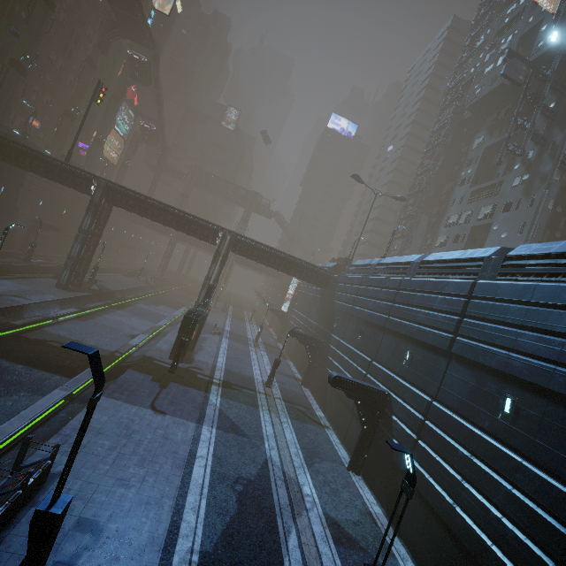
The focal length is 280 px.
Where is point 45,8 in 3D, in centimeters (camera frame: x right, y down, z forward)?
(-2895, -3348, 3450)

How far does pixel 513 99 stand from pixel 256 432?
49.4 m

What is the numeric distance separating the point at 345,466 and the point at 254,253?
21.7m

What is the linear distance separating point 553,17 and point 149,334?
54.6 meters

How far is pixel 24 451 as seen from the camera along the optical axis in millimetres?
8570

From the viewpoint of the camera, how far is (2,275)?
2636 cm

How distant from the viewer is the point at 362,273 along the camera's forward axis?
27.2 m

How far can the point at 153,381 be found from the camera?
17.6 metres

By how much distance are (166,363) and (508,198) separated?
38.5 meters

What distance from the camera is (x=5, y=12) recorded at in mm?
35281

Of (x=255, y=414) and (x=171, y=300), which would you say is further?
(x=171, y=300)

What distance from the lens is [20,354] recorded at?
1702 cm

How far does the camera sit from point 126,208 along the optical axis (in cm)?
2991

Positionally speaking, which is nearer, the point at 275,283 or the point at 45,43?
the point at 45,43

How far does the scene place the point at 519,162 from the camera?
105ft

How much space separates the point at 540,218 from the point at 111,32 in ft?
212

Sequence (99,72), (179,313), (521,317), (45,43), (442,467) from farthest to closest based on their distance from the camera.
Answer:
(99,72)
(45,43)
(179,313)
(442,467)
(521,317)

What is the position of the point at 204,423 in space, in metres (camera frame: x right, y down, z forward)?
(-4.22, 7.55, 15.24)

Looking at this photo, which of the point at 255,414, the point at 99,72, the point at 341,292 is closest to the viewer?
the point at 255,414

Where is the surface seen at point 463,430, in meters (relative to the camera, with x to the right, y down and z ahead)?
(7.15, 5.82, 11.19)

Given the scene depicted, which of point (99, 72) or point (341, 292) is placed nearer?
point (341, 292)

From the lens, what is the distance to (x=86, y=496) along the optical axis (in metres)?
8.82

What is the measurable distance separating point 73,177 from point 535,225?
45881mm
